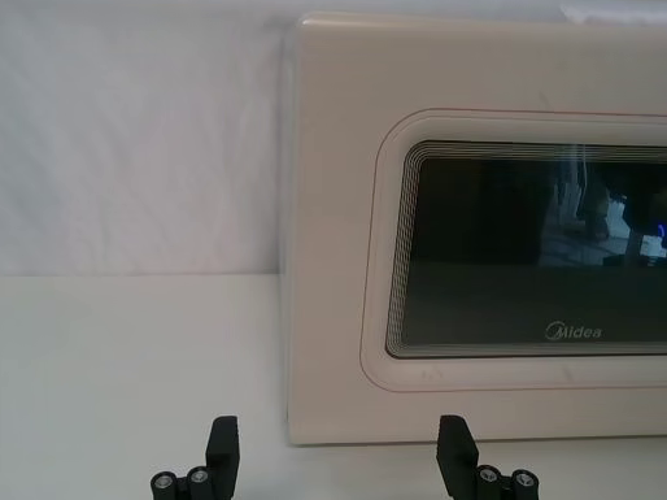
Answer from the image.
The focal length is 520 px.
Input: Tell me the distance between the surface at column 589, row 248 and the surface at column 265, row 79. (in millimetres) No need to be exact. Reply in plain English.
Output: Around 338 mm, point to point.
Input: What's the camera depth reading for the surface at column 476, row 326? (in millimetres) No need to be exact. Reply in plain English.
Output: Maybe 299 mm.
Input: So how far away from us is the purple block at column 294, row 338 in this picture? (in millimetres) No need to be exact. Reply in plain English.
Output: I can't tell, because I don't see any purple block.
